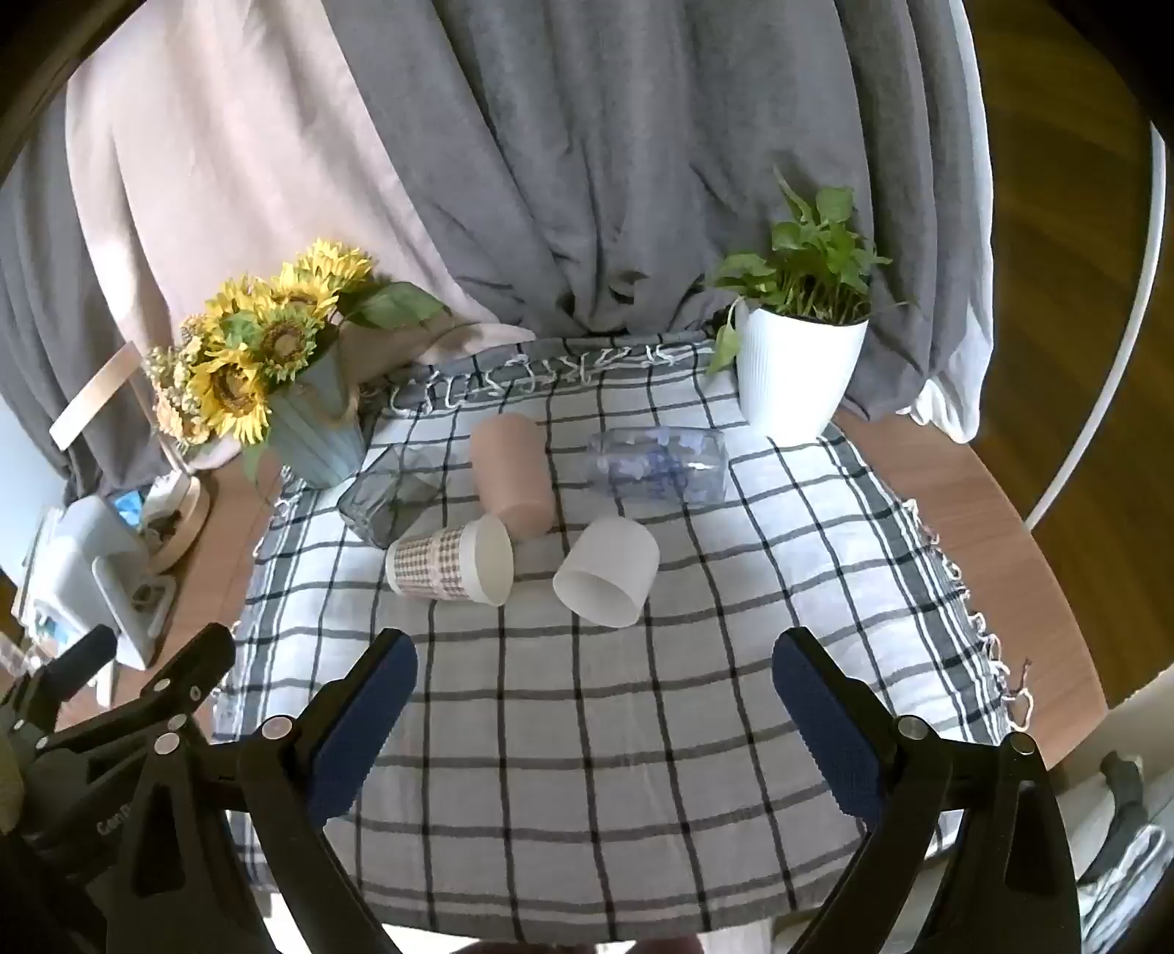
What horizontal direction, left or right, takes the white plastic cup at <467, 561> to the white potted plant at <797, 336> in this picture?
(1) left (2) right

2

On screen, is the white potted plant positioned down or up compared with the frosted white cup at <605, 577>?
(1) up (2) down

1

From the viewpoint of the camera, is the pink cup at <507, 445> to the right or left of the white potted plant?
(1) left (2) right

1

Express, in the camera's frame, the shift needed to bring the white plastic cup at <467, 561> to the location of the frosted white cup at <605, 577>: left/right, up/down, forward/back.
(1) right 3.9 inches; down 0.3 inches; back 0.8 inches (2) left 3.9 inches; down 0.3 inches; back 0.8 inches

1

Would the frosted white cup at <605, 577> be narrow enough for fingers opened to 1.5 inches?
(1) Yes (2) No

2

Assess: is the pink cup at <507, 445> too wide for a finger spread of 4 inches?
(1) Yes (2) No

2

